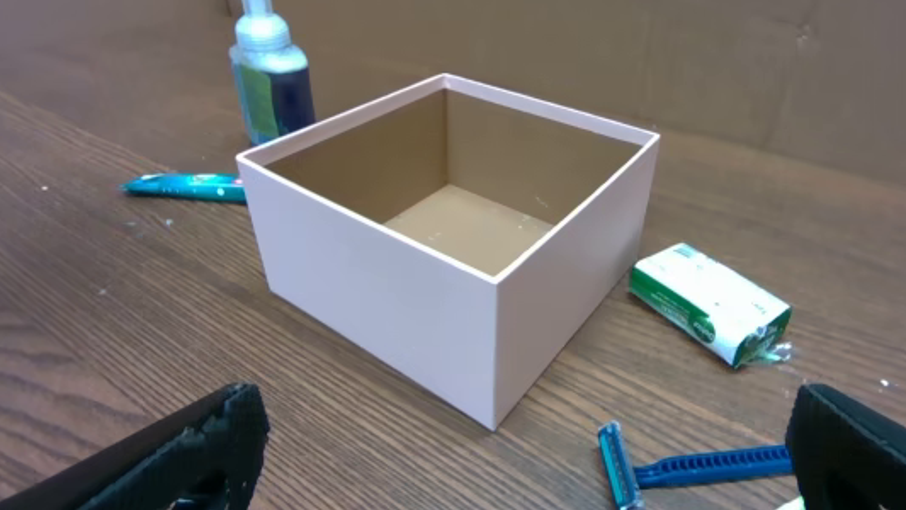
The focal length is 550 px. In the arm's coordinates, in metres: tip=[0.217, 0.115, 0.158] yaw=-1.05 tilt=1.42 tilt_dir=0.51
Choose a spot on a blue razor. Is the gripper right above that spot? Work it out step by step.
Blue razor: at (736, 464)
Where the gripper would land: below the picture
Offset right in the picture ≈ 0.116 m
Offset up in the picture ≈ 0.097 m
Picture right, in the arm's axes = (cos(yaw), sin(yaw)) = (cos(-1.05), sin(-1.05)) = (0.498, -0.867)
Picture up, in the arm's axes = (-sin(yaw), cos(yaw)) = (0.867, 0.498)
Move = offset right * picture right + offset up * picture up = 0.116 * (0.498, -0.867) + 0.097 * (0.867, 0.498) = (0.142, -0.052) m
Target = tip + move = (0.217, 0.115) + (0.142, -0.052) = (0.359, 0.063) m
Length of the move = sqrt(0.142^2 + (-0.052)^2) = 0.151 m
Lined up (within 0.02 m)? 0.151 >= 0.02, so no
